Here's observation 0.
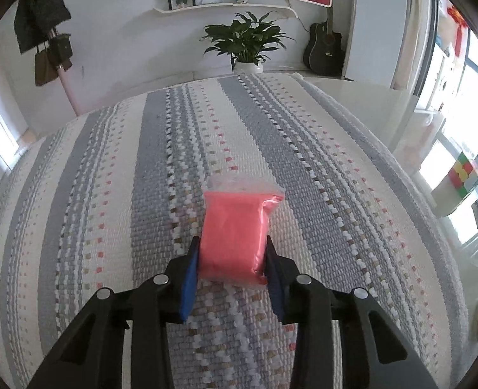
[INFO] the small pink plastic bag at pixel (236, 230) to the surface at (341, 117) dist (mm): 231
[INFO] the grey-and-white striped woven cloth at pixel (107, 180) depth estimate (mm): 165
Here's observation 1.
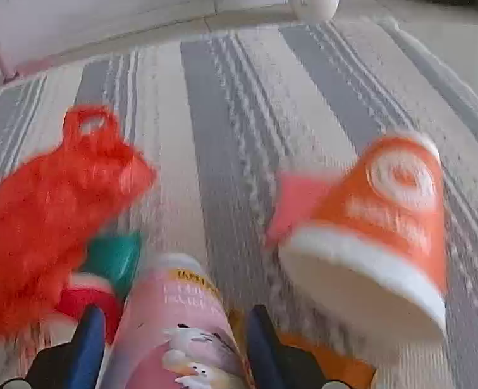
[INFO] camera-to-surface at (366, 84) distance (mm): 369
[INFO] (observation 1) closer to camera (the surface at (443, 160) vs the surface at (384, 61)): surface at (443, 160)
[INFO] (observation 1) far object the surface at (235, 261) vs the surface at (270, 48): surface at (270, 48)
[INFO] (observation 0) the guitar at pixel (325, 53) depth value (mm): 1234
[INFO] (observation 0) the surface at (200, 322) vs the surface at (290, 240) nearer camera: surface at (200, 322)
